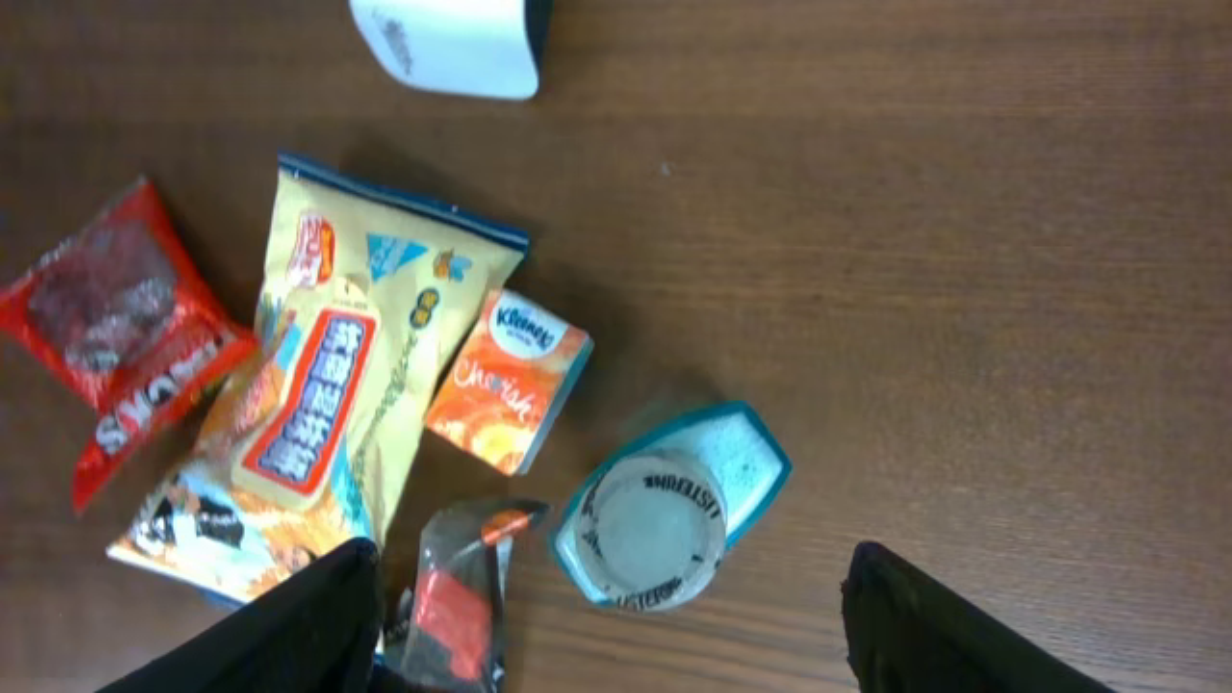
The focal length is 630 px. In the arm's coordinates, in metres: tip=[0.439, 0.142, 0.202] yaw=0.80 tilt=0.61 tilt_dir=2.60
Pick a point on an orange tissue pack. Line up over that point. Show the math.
Orange tissue pack: at (524, 353)
Spot straight below the gripper: (634, 544)
Gap right in the picture ≈ -0.069 m
Gap up in the picture ≈ 0.063 m
Picture right, in the arm's axes = (cos(yaw), sin(yaw)) = (cos(0.80), sin(0.80)) = (0.697, 0.717)
Picture up, in the arm's axes = (-sin(yaw), cos(yaw)) = (-0.717, 0.697)
Move = gap right * picture right + gap up * picture up = -0.069 * (0.697, 0.717) + 0.063 * (-0.717, 0.697) = (-0.093, -0.006) m
Target = tip + move = (0.439, 0.142) + (-0.093, -0.006) = (0.346, 0.136) m
Distance to move = sqrt((-0.093)^2 + (-0.006)^2) = 0.093 m
Lined up already (within 0.02 m)? 0.093 >= 0.02, so no
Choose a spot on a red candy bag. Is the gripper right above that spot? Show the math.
Red candy bag: at (112, 310)
Spot straight below the gripper: (634, 544)
Gap right in the picture ≈ -0.294 m
Gap up in the picture ≈ 0.088 m
Picture right, in the arm's axes = (cos(yaw), sin(yaw)) = (cos(0.80), sin(0.80)) = (0.697, 0.717)
Picture up, in the arm's axes = (-sin(yaw), cos(yaw)) = (-0.717, 0.697)
Move = gap right * picture right + gap up * picture up = -0.294 * (0.697, 0.717) + 0.088 * (-0.717, 0.697) = (-0.268, -0.149) m
Target = tip + move = (0.439, 0.142) + (-0.268, -0.149) = (0.171, -0.007) m
Distance to move = sqrt((-0.268)^2 + (-0.149)^2) = 0.307 m
Lined up (within 0.02 m)? 0.307 >= 0.02, so no
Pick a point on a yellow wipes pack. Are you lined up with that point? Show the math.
Yellow wipes pack: at (387, 262)
Spot straight below the gripper: (634, 544)
Gap right in the picture ≈ -0.136 m
Gap up in the picture ≈ 0.107 m
Picture right, in the arm's axes = (cos(yaw), sin(yaw)) = (cos(0.80), sin(0.80)) = (0.697, 0.717)
Picture up, in the arm's axes = (-sin(yaw), cos(yaw)) = (-0.717, 0.697)
Move = gap right * picture right + gap up * picture up = -0.136 * (0.697, 0.717) + 0.107 * (-0.717, 0.697) = (-0.172, -0.023) m
Target = tip + move = (0.439, 0.142) + (-0.172, -0.023) = (0.267, 0.119) m
Distance to move = sqrt((-0.172)^2 + (-0.023)^2) = 0.174 m
Lined up (within 0.02 m)? 0.174 >= 0.02, so no
